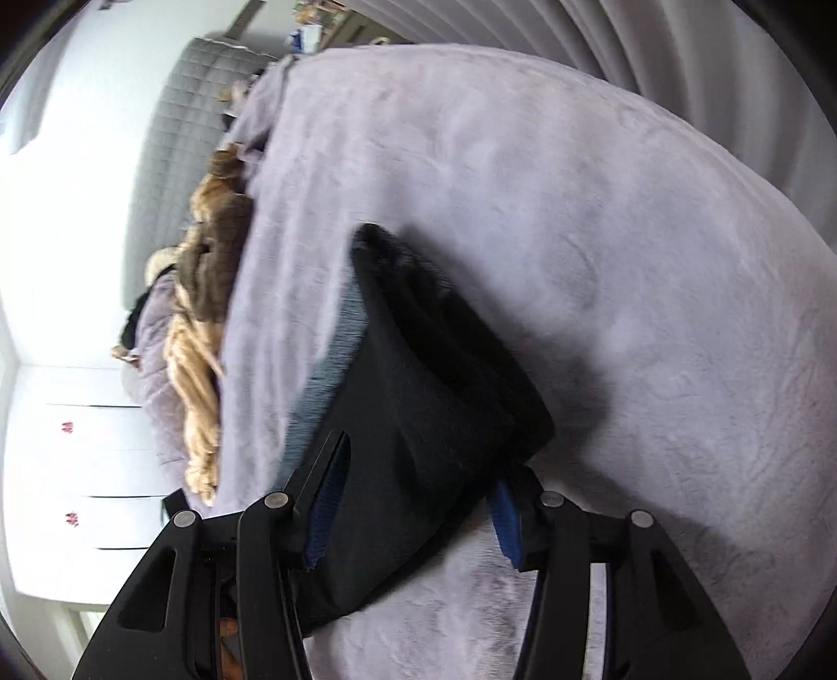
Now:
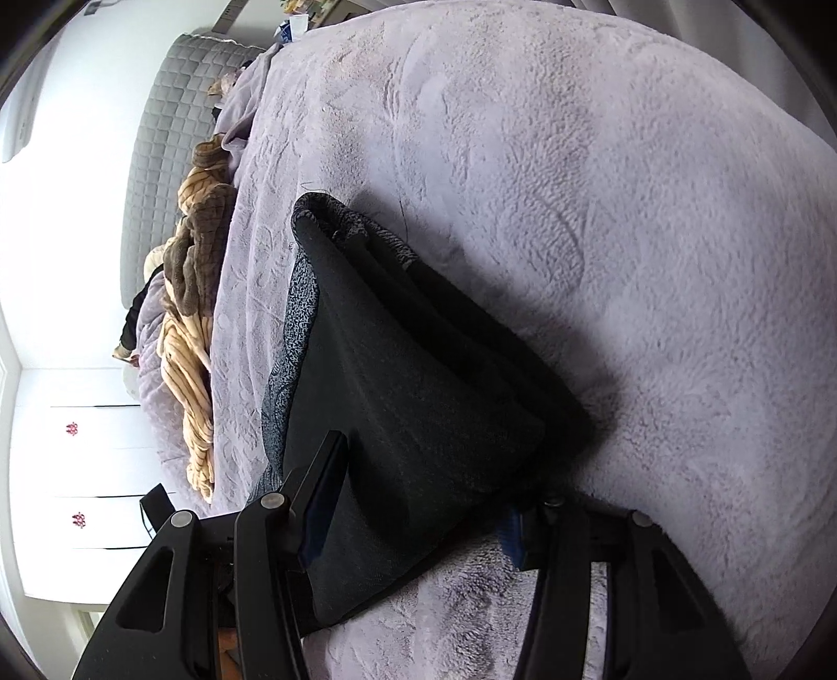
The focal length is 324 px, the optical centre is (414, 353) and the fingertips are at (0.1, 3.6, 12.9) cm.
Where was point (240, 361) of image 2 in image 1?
[265, 367]
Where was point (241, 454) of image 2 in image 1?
[261, 455]
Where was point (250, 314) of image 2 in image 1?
[282, 324]
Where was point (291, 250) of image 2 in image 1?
[329, 269]
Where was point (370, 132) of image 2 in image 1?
[415, 173]
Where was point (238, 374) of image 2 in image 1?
[261, 379]
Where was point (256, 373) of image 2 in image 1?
[284, 379]
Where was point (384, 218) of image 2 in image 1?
[429, 251]
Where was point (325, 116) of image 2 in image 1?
[371, 152]
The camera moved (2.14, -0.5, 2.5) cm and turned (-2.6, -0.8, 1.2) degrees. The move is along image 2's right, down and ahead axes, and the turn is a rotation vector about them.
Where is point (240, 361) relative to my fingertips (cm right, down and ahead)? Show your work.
In image 1: (265, 367)
Lens distortion: too large to triangulate
Depth by eye ≈ 26.0 cm
Right of the camera ≈ -15.5 cm
Down from the camera ≈ 0.7 cm
Offset = (right, down, depth) - fingertips = (-15.5, 0.7, 26.0) - (0.1, 3.6, 12.9) = (-15.6, -2.9, 13.1) cm
Between the fingers? no
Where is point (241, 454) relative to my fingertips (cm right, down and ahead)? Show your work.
In image 1: (261, 455)
Lens distortion: too large to triangulate
Depth by eye ≈ 29.3 cm
Right of the camera ≈ -18.1 cm
Down from the camera ≈ 10.6 cm
Offset = (right, down, depth) - fingertips = (-18.1, 10.6, 29.3) - (0.1, 3.6, 12.9) = (-18.2, 7.0, 16.4) cm
Between the fingers? no
